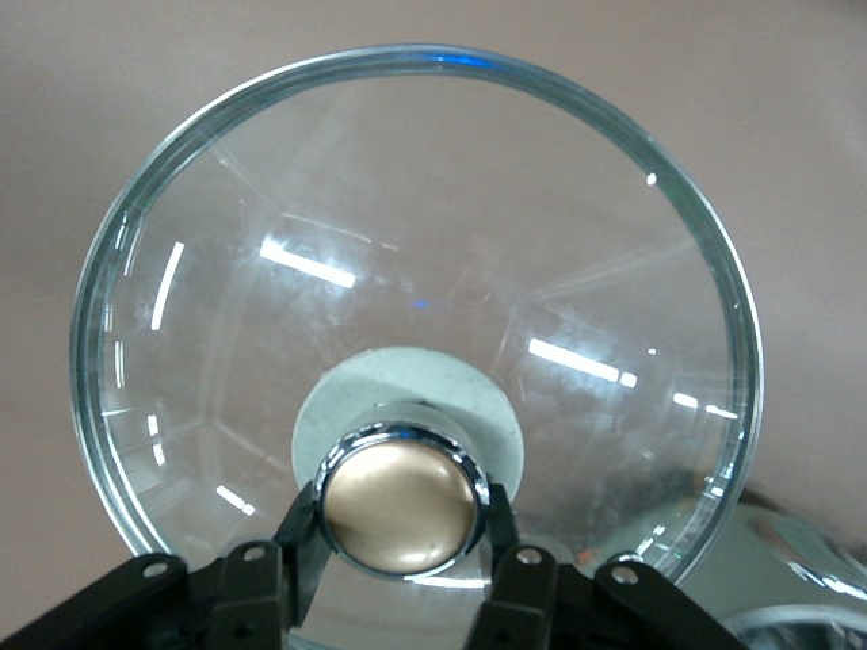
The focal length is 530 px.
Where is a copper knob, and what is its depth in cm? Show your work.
Position in the image: (398, 504)
Edges: (323, 461), (478, 539)
Size in the image = √((478 - 323)² + (539 - 461)²) = 174 px
Actual size ≈ 4.4 cm
Distance from the camera = focal length · actual size / size in the image = 530 · 4.4 / 174 = 13.4 cm
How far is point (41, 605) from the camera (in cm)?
46.0
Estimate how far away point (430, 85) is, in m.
0.33
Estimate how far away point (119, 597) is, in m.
0.10
